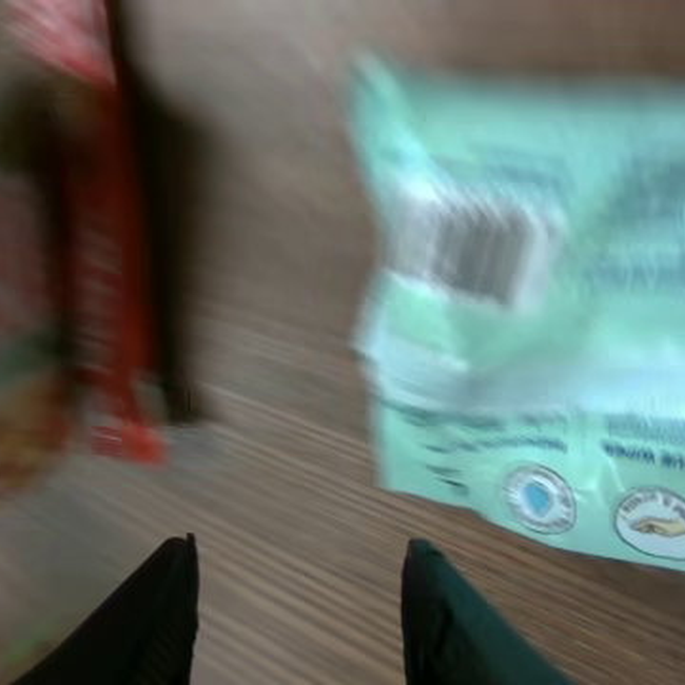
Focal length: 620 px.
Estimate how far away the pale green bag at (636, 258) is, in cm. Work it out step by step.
Actual size ~ 8.7 cm
Edge pixels: (628, 558), (642, 80)
Size in the image = sqrt((642 - 628)**2 + (558 - 80)**2) = 478 px
Depth = focal length * actual size / size in the image = 620 * 8.7 / 478 = 11.3 cm
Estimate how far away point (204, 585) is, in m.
0.208
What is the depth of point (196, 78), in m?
0.143
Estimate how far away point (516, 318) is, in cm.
11.9
